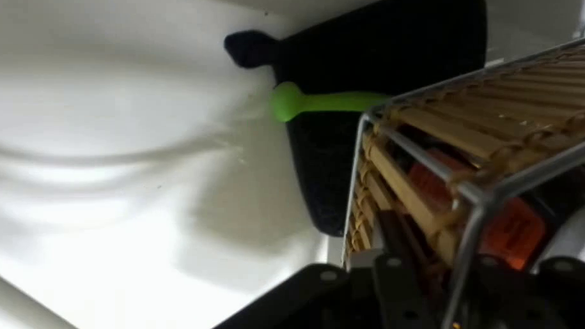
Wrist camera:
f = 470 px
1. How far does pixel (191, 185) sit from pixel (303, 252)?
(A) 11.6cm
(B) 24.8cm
(A) 11.6cm
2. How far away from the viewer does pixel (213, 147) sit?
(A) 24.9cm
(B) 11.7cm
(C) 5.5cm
(A) 24.9cm
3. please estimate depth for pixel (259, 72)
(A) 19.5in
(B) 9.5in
(B) 9.5in
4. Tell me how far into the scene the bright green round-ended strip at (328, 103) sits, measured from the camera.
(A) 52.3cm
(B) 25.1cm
(B) 25.1cm
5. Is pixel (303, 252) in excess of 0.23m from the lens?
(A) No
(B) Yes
(B) Yes
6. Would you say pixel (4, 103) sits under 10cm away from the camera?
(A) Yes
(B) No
(B) No
